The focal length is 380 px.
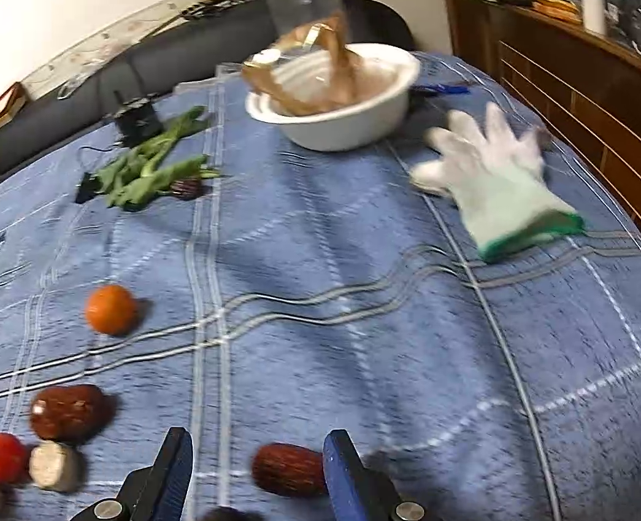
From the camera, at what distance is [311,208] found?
251 millimetres

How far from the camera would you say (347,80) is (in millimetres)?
276

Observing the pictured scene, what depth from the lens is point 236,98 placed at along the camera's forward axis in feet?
1.578

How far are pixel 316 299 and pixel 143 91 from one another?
4.173 ft

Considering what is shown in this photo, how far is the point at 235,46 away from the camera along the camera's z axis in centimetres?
109.3

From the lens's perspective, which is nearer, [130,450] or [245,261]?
[130,450]

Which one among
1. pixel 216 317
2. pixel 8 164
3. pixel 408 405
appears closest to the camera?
pixel 408 405

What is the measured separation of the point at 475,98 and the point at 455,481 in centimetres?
35.7

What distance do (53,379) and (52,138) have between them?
4.671 feet

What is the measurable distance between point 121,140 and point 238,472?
0.455 meters

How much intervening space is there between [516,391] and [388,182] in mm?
158

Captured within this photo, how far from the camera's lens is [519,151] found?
23.4 centimetres

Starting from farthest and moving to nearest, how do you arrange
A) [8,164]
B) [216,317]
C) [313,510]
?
1. [8,164]
2. [216,317]
3. [313,510]

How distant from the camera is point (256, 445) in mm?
143

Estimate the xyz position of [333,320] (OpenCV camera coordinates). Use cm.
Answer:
(0.7, 2.9, 18.4)

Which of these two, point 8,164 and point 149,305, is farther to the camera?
point 8,164

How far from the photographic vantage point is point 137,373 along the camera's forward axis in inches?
7.12

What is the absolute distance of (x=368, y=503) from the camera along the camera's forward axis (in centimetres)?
7.5

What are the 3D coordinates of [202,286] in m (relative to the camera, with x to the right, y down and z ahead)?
(-0.070, 0.015, 0.215)

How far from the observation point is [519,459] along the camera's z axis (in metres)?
0.104

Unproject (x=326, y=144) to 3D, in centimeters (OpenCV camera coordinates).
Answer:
(0.7, -9.3, 29.3)

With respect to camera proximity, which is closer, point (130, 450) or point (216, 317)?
point (130, 450)

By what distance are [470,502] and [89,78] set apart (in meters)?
1.538
